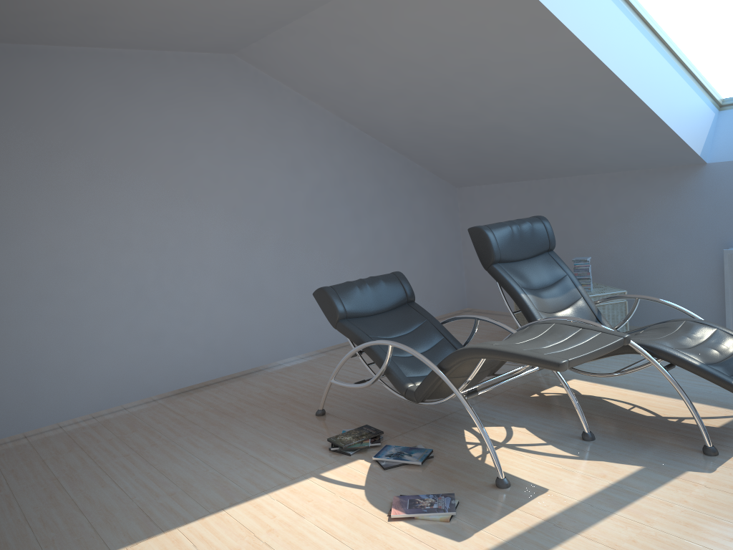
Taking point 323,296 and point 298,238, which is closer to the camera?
point 323,296

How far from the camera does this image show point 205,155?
565 centimetres

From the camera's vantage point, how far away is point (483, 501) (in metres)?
3.14

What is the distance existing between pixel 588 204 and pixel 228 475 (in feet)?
14.1

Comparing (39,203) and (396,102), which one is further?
(396,102)

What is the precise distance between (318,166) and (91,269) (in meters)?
2.39

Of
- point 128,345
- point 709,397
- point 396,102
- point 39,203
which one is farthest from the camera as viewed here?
point 396,102

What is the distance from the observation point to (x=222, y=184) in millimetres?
5757

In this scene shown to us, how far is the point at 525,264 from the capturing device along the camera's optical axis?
4619 millimetres

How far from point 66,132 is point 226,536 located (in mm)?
3462

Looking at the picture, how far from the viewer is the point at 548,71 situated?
15.1ft

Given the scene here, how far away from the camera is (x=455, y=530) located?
9.56 feet

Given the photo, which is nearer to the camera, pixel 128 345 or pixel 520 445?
pixel 520 445

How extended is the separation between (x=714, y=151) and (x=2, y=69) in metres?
5.62

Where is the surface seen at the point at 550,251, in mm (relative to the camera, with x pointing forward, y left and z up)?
(4822, -1395, 177)

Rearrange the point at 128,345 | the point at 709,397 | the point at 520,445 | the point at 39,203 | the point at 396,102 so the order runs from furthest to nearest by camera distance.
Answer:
1. the point at 396,102
2. the point at 128,345
3. the point at 39,203
4. the point at 709,397
5. the point at 520,445

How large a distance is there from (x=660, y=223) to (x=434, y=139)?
2.25 meters

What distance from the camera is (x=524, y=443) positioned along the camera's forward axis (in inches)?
148

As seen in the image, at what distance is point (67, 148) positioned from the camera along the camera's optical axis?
496cm

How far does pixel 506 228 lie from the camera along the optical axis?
456 cm

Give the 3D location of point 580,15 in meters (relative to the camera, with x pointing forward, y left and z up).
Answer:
(4.14, -1.39, 1.69)

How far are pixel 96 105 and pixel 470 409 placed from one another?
382 centimetres

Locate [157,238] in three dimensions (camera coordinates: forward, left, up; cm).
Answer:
(542, 178, 31)
